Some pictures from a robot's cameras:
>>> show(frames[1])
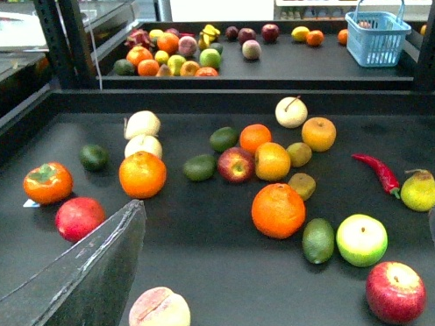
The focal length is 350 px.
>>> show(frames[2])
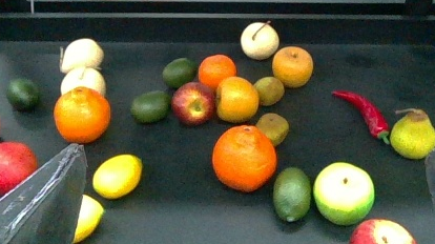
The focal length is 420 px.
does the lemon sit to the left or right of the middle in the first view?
Right
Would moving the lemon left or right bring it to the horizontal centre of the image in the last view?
Right
